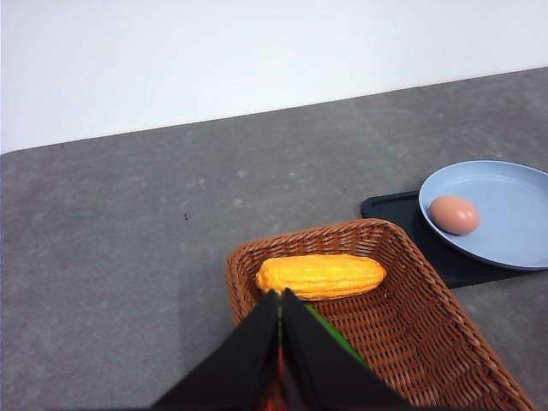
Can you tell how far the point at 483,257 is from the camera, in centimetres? 44.4
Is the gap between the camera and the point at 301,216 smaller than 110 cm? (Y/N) Y
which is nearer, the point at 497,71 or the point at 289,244 point at 289,244
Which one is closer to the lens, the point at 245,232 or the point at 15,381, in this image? point at 15,381
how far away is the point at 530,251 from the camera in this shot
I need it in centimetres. 47.7
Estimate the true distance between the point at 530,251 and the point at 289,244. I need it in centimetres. 29.8
